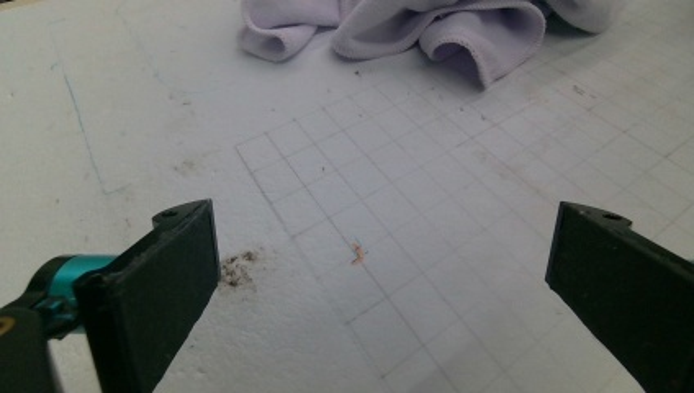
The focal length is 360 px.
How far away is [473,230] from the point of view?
0.171 meters

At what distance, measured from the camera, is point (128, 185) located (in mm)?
187

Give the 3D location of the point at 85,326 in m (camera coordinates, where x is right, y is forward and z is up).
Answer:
(-0.043, 0.058, -0.021)

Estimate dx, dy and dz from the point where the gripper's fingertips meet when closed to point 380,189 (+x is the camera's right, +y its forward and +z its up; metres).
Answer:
(0.008, 0.073, 0.011)

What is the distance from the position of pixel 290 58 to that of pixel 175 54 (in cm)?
8.5

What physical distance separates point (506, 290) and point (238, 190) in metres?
0.137

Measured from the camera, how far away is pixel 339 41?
248 millimetres

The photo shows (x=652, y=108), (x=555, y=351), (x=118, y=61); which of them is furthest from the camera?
(x=118, y=61)

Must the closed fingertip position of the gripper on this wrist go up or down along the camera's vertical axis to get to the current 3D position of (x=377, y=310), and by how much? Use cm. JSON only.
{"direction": "down", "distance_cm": 4.0}

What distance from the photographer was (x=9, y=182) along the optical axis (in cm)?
18.9

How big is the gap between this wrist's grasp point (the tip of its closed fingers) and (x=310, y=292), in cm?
5.8

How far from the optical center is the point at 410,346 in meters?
0.140

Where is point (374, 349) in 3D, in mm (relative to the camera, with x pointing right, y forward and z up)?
(10, 139, -60)

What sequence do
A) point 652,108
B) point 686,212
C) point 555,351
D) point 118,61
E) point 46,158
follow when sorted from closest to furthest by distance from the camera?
1. point 555,351
2. point 686,212
3. point 46,158
4. point 652,108
5. point 118,61

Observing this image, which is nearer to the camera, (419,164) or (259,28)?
(419,164)

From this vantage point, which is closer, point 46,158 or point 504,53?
point 46,158

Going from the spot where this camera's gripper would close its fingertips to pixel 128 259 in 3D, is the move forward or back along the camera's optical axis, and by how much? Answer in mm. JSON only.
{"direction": "back", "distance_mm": 47}

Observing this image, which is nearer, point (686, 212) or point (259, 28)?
point (686, 212)

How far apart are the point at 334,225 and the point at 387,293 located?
0.137 ft

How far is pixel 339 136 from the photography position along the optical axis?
209 mm

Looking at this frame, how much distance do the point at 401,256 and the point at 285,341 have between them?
62 mm

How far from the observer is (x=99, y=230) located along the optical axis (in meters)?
0.171

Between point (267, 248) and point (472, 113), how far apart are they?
0.485 feet

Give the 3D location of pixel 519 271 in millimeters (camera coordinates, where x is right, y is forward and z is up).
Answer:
(77, 159, -33)

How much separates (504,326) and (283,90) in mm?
185

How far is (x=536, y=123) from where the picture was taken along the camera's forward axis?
215 millimetres

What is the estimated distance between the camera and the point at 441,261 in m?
0.162
